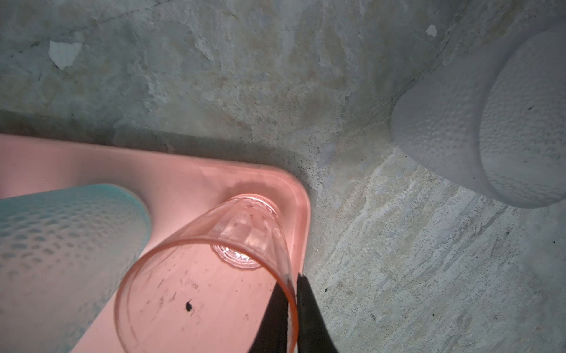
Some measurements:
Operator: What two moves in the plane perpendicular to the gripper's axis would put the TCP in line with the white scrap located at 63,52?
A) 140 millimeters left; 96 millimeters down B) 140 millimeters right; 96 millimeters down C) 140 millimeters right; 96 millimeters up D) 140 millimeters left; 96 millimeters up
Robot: D)
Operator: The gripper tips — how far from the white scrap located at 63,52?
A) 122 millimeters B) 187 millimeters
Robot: B)
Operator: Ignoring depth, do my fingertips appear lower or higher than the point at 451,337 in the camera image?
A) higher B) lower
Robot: A)
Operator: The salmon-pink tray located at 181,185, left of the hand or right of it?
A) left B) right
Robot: A)
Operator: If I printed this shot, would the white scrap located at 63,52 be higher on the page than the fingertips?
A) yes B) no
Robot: A)
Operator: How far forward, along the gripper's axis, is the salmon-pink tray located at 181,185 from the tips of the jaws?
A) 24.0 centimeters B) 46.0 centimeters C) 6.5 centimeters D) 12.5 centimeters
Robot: C)
